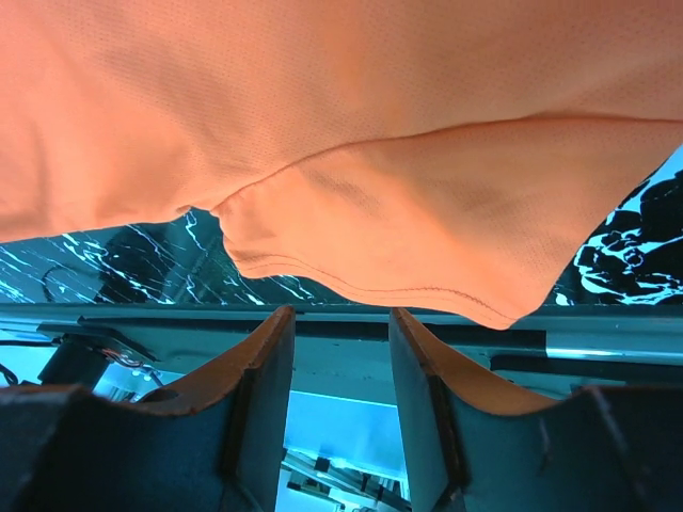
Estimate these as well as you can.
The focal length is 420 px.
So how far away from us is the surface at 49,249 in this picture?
0.33 m
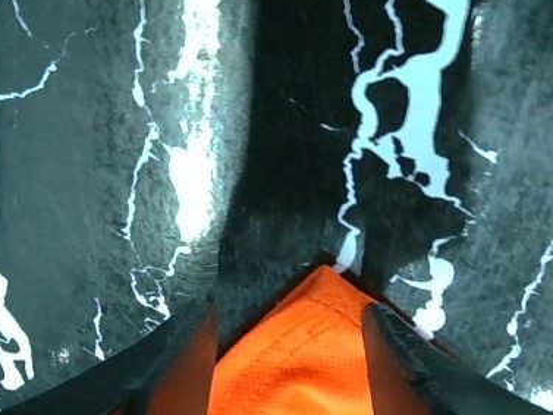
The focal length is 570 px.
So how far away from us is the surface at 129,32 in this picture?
0.13 m
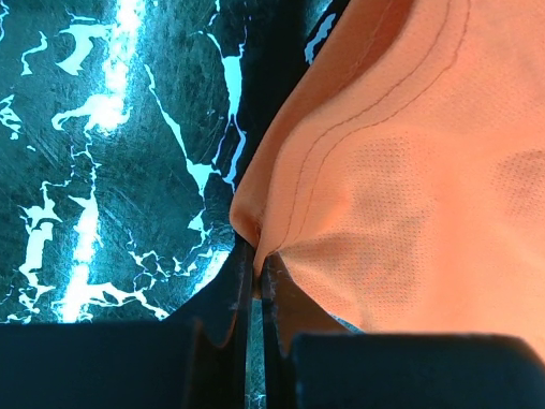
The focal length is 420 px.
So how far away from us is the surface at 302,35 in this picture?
0.11 m
